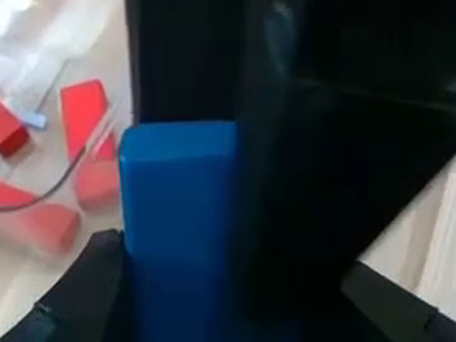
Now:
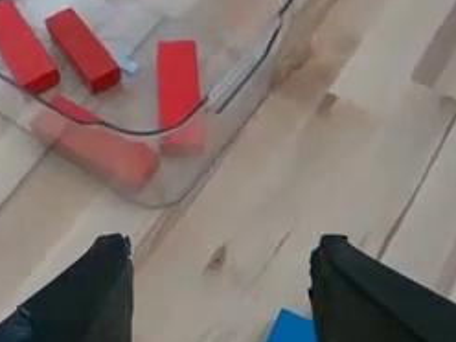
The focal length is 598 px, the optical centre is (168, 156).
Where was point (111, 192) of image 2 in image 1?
[35, 262]
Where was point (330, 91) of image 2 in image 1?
hidden
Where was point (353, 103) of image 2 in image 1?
hidden
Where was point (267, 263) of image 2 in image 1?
hidden
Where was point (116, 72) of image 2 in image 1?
[22, 131]
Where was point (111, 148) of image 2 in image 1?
[23, 216]
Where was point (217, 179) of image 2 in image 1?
hidden
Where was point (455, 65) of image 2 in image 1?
hidden
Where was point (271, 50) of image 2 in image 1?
hidden
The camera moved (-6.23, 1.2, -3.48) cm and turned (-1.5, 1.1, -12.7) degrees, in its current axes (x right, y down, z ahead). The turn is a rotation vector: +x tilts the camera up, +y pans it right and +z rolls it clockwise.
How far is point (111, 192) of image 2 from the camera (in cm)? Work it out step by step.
Match in image 1: (35, 262)
Lens distortion: small
Corrected for the turn = (35, 262) rotated by (1.5, -1.1, 12.7) degrees = (5, 213)
Shift in x = 5 − 111 = -106 px
Pixels from centre = 5 − 168 = -163 px
Depth = (focal length × move right − pixels from centre × move ahead) / shift = (598 × (-6.23) − (-163) × (-3.48)) / (-106) = (-3725.54 − 567.24) / (-106) = -4292.78 / (-106) = 40.5 cm
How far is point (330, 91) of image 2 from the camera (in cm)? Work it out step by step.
Match in image 1: hidden, so can't triangulate
Depth ≈ 43.7 cm
